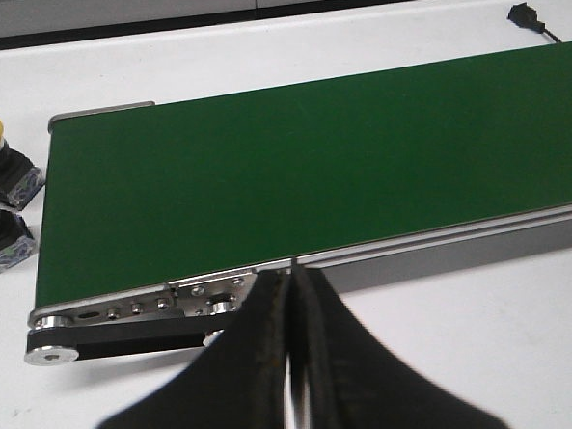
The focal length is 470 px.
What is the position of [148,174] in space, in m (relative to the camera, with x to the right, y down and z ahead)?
(-0.095, -0.028, 0.327)

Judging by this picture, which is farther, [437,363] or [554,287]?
[554,287]

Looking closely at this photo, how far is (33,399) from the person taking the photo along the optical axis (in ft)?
1.04

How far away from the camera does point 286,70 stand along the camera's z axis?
0.48 meters

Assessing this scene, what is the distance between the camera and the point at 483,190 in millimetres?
317

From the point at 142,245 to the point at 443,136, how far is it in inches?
8.75

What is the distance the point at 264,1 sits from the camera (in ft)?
1.71

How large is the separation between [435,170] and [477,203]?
3.6 centimetres

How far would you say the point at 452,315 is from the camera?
1.133 feet

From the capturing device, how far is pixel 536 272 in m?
0.36

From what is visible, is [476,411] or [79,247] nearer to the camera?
[476,411]

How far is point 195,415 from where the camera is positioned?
0.06m

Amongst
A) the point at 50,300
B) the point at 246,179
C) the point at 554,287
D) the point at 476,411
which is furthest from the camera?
the point at 554,287

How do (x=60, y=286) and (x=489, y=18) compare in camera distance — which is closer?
(x=60, y=286)

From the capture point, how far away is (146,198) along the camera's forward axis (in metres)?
0.32

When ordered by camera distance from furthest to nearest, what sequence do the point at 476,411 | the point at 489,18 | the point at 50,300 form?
the point at 489,18, the point at 50,300, the point at 476,411

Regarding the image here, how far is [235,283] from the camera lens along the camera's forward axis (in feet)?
0.97

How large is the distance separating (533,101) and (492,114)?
3.7 centimetres

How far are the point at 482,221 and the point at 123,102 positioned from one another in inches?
13.48

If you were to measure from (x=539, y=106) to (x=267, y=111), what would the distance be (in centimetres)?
20.6

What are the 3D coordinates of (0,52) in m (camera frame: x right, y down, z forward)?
(-0.303, -0.172, 0.499)

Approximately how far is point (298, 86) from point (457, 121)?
12.4 centimetres

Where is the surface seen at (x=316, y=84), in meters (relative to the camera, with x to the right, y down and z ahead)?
(0.025, -0.104, 0.372)
